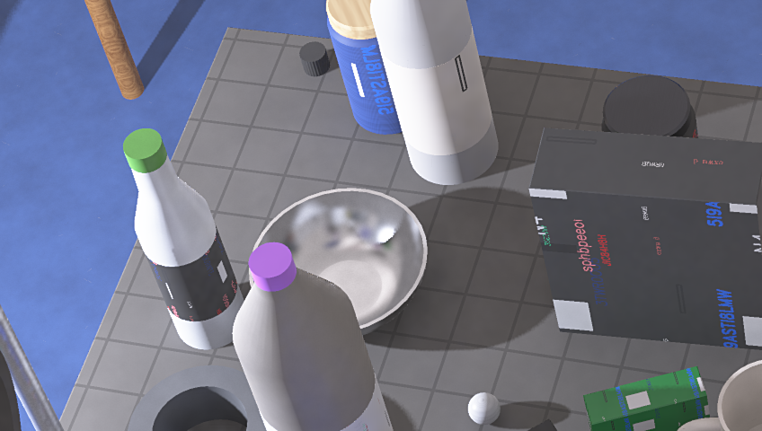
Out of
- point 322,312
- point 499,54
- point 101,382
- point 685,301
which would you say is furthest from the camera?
point 499,54

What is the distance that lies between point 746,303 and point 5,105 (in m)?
1.403

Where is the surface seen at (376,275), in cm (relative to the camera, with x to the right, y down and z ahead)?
(-0.3, 4.9, 210.9)

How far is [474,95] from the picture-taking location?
209.2cm

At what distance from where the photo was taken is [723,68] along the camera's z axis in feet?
9.733

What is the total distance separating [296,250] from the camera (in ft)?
6.969

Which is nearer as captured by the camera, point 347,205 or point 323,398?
point 323,398

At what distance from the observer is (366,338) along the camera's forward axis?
81.77 inches

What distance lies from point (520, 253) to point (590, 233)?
178mm

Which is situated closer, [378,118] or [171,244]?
[171,244]

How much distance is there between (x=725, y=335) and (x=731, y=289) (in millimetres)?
63

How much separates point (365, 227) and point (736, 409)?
371mm

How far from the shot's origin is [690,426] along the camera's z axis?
188.7cm

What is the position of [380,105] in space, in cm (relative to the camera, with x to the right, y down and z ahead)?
(0.0, -9.3, 216.6)

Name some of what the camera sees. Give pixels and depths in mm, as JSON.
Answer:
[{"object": "cap", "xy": [314, 58], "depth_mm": 2245}, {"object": "ball", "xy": [483, 409], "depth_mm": 1988}]

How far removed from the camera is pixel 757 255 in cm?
190.3

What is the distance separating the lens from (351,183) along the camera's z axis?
217.8cm

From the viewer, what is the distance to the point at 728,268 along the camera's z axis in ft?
6.315
